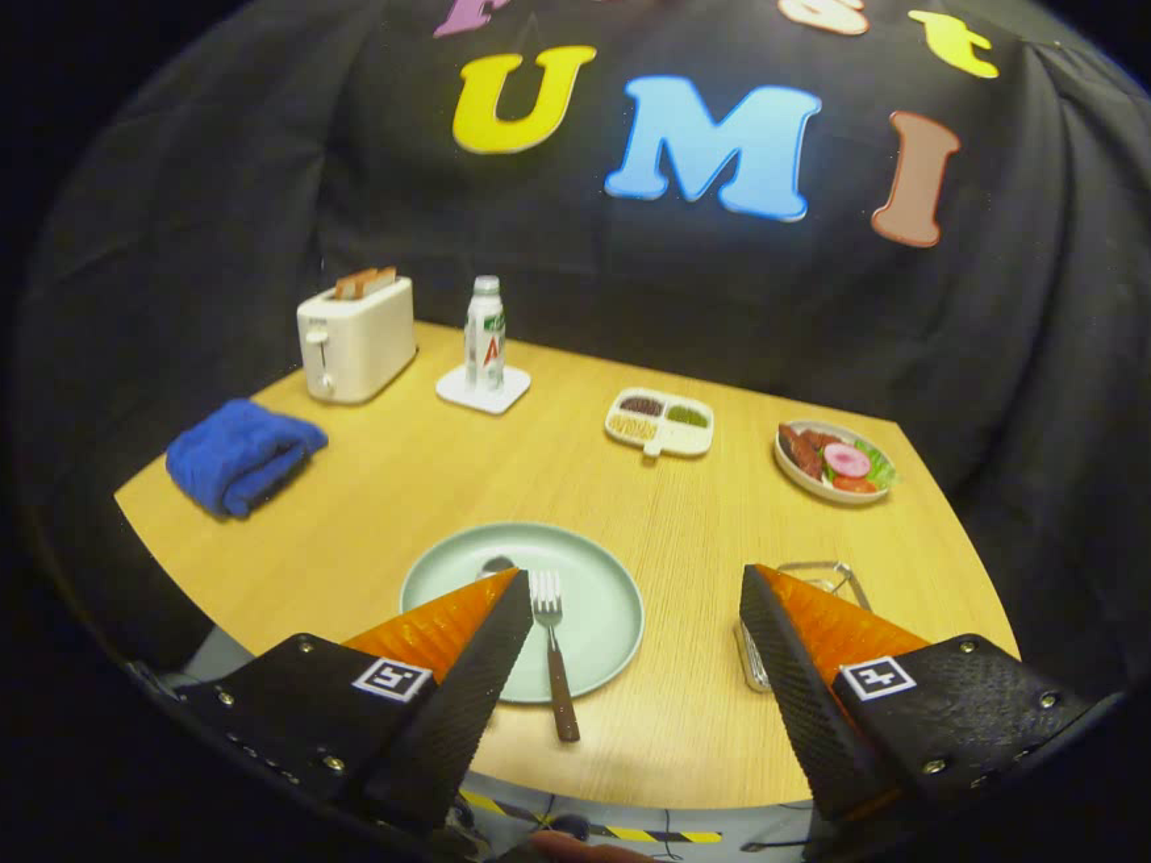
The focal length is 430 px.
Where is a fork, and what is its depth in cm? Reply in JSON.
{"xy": [554, 653], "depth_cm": 28.1}
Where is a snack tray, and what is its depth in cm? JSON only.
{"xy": [659, 422], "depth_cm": 64.5}
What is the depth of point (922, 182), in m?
0.554
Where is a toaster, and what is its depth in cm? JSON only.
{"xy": [355, 340], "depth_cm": 53.1}
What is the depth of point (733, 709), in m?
0.249
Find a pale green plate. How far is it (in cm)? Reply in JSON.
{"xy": [603, 600], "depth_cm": 34.1}
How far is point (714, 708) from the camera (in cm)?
25.0
